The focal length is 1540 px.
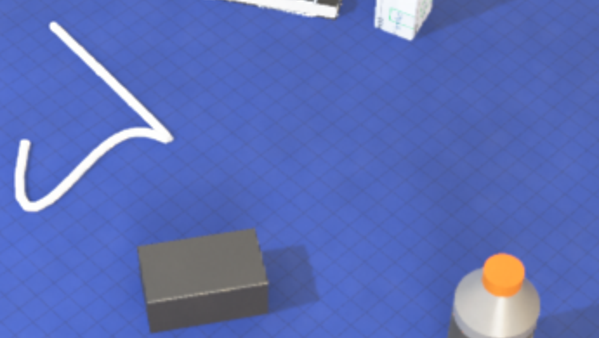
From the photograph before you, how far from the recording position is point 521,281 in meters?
1.12

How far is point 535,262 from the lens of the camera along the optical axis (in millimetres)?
1289

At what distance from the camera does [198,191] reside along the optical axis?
1.33m

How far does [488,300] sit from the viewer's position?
1.13m

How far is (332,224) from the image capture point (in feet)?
4.30

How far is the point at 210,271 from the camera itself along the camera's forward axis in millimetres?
1222

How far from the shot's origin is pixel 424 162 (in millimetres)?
1356
